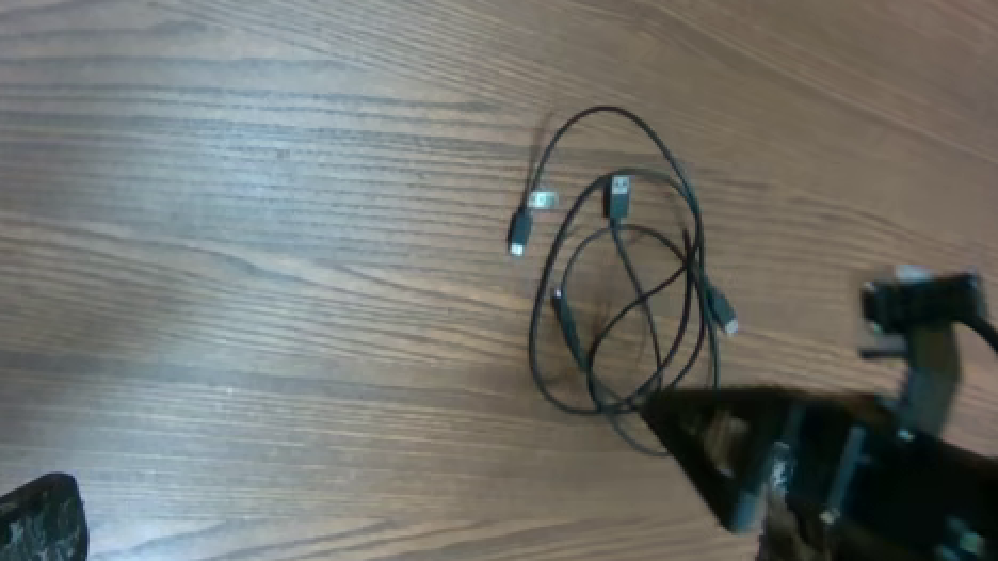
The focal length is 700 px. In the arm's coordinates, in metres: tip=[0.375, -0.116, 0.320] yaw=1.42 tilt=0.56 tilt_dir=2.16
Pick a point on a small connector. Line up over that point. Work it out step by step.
Small connector: at (519, 233)
Spot straight below the gripper: (184, 285)
Offset right in the picture ≈ 0.216 m
Offset up in the picture ≈ 0.029 m
Picture right, in the arm's axes = (cos(yaw), sin(yaw)) = (cos(1.42), sin(1.42)) = (0.150, 0.989)
Picture up, in the arm's axes = (-sin(yaw), cos(yaw)) = (-0.989, 0.150)
Move = offset right · picture right + offset up · picture up = 0.216 · (0.150, 0.989) + 0.029 · (-0.989, 0.150) = (0.004, 0.218) m
Goal = tip + move = (0.375, -0.116) + (0.004, 0.218) = (0.379, 0.102) m
Length of the move = √(0.004² + 0.218²) = 0.218 m
Lined up before moving (within 0.02 m)? 0.218 ≥ 0.02, so no
